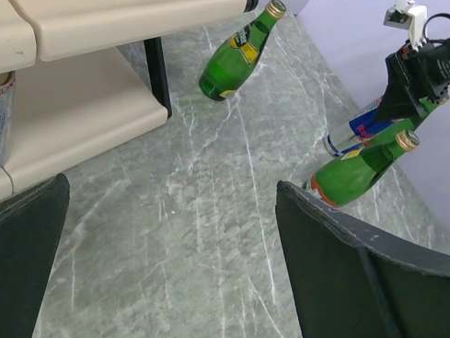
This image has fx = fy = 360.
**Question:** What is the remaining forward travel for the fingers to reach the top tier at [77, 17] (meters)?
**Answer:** About 0.134 meters.

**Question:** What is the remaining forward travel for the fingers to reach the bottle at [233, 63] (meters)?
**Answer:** About 0.370 meters.

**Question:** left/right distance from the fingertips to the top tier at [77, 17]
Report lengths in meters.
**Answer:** Left 0.067 meters.

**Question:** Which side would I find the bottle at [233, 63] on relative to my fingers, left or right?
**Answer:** Right.

